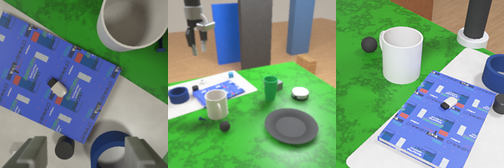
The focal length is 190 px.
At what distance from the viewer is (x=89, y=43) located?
348 mm

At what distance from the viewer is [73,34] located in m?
0.35

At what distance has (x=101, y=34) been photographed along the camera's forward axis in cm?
29.6

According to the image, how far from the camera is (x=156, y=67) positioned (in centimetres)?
35.2

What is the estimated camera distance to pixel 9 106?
35.1cm

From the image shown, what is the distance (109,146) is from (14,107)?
188 mm

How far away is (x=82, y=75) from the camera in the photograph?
1.121 feet

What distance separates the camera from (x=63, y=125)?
0.35 meters

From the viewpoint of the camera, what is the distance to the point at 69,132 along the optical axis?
35.6 cm

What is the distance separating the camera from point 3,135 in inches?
14.62

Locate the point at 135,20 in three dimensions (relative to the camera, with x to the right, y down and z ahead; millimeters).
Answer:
(93, -114, 338)

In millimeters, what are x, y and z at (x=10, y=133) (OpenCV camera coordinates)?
(-146, 98, 371)

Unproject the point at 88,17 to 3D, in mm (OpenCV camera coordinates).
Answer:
(8, -120, 342)
